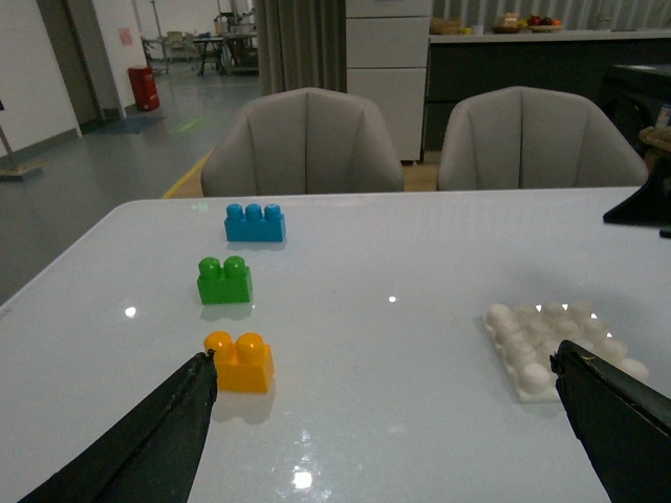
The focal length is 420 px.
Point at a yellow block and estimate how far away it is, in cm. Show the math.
Location: (239, 363)
Edges: (239, 336), (239, 392)
Size in pixels = 392 - 336 = 56 px
Physical size ≈ 5.7 cm
Depth = focal length * physical size / size in pixels = 420 * 5.7 / 56 = 42.8 cm
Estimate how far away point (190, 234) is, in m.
0.750
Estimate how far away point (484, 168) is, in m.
1.003
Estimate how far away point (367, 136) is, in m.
0.942
